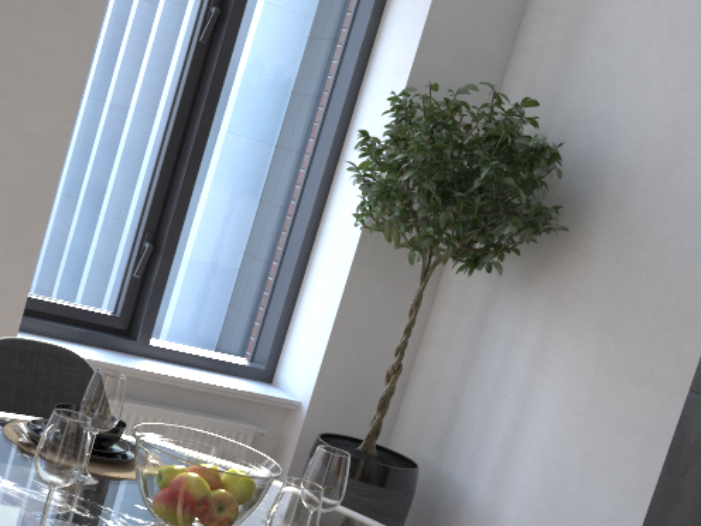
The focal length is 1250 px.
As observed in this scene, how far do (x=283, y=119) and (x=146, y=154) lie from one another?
2.11 ft

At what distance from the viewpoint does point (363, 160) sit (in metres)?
5.28

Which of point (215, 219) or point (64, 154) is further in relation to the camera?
point (215, 219)

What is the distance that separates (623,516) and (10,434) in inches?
94.6

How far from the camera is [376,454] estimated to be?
4877 millimetres

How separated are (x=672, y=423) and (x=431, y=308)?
1.44m

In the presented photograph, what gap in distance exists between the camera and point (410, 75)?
203 inches

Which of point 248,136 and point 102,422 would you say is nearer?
point 102,422

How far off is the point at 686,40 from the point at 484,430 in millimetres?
1609

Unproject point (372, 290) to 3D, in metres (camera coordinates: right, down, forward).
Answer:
(0.09, 0.12, 5.26)

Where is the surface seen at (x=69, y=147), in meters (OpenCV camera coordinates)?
(-1.12, -0.46, 4.96)

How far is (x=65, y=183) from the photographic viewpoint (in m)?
4.98

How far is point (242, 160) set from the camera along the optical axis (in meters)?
5.36

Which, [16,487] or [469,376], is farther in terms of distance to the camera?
[469,376]

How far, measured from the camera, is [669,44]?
4.64 meters

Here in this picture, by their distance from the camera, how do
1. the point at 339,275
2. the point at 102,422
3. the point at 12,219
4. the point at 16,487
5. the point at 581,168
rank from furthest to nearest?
the point at 339,275, the point at 581,168, the point at 12,219, the point at 102,422, the point at 16,487

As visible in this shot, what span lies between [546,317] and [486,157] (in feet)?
2.34

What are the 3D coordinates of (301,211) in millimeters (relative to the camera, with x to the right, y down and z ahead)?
(-215, -224, 5507)

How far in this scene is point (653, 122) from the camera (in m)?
4.61

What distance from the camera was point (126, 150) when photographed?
5.09 metres

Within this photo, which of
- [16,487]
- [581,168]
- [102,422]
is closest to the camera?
[16,487]

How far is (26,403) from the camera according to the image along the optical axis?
120 inches

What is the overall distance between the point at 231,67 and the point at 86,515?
331 centimetres
